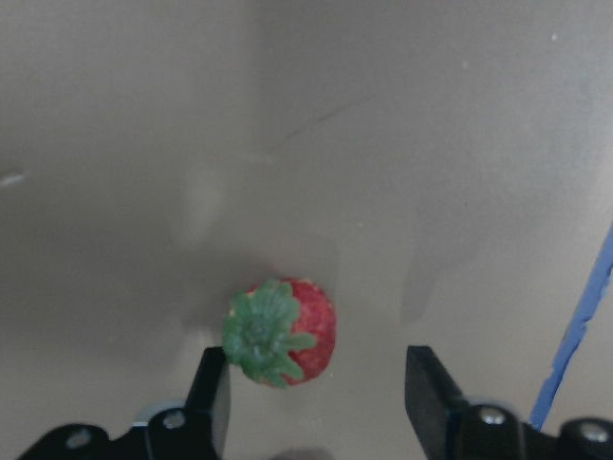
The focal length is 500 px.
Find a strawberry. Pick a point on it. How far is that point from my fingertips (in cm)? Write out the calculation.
Where the fingertips would meet: pixel (318, 372), depth ~ 15.9 cm
Strawberry: pixel (280, 323), depth ~ 12.2 cm
Forward = object depth - fingertip depth = 12.2 - 15.9 = -3.7 cm
Right of the fingertips ~ -1.2 cm
Down from the fingertips ~ -2.1 cm
Distance = sqrt(forward**2 + right**2 + down**2) = sqrt((-3.7)**2 + (-1.2)**2 + (-2.1)**2) = 4.4 cm
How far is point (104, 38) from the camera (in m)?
0.107
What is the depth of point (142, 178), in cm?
12.5
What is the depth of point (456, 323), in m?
0.178
